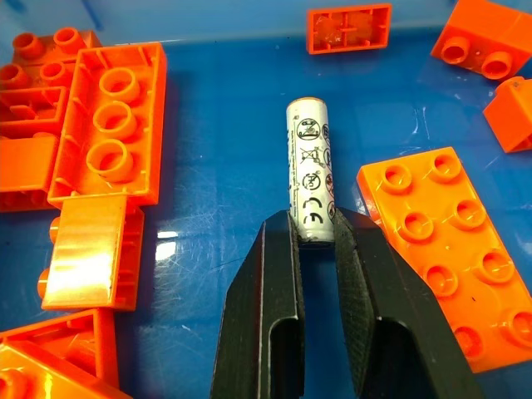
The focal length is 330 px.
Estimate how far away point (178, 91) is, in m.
0.13
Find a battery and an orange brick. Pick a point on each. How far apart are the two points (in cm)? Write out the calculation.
Battery: pixel (311, 187), depth ≈ 10.0 cm
Orange brick: pixel (421, 199), depth ≈ 10.2 cm
Gap across the image ≈ 3.5 cm
Depth gap = 10.2 - 10.0 = 0.2 cm
Total distance = √(gap across the image² + depth gap²) = √(3.5² + 0.2²) = 3.5 cm
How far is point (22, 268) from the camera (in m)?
0.10
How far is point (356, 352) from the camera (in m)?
0.07
